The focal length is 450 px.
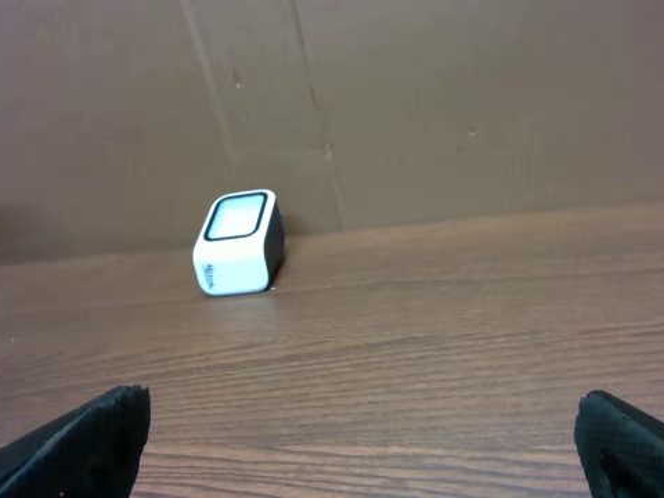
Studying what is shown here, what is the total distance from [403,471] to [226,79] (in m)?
0.516

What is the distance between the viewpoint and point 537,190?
56.8 centimetres

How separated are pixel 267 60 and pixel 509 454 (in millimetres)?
513

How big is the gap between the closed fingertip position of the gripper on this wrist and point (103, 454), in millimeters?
49

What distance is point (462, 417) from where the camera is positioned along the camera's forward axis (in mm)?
310

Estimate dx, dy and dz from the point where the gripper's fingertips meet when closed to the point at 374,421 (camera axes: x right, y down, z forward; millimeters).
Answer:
(24, 91, 231)

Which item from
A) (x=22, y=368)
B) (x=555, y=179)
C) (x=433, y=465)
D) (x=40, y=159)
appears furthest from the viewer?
(x=40, y=159)

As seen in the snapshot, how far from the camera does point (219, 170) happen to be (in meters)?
0.664

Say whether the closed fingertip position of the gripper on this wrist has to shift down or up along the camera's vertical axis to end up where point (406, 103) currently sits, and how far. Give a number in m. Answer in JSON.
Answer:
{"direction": "up", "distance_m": 0.218}

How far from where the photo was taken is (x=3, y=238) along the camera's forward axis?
2.711 feet

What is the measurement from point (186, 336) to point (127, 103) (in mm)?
364

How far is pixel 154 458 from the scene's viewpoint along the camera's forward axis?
0.342 meters

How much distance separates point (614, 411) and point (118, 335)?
1.743 feet

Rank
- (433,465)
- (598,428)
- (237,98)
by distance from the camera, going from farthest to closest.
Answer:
(237,98)
(433,465)
(598,428)

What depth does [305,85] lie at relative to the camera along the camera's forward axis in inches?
22.71

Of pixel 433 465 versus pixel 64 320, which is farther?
pixel 64 320

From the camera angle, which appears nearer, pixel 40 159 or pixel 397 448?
pixel 397 448

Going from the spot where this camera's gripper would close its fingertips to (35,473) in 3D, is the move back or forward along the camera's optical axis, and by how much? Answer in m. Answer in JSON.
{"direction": "back", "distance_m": 0.027}

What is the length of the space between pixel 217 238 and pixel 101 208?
314mm

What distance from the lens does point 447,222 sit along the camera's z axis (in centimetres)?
60.6

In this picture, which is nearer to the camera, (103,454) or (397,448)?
(103,454)

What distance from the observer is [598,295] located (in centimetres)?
39.3

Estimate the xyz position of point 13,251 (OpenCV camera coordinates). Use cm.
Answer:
(-56.6, 0.4, 83.5)

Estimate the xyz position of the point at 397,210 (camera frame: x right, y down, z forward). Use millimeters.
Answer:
(93, -53, 627)

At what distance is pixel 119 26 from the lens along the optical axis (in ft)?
1.968

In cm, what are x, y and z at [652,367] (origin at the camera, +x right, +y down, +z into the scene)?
(23.3, 8.6, 30.8)

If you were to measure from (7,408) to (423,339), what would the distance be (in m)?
0.394
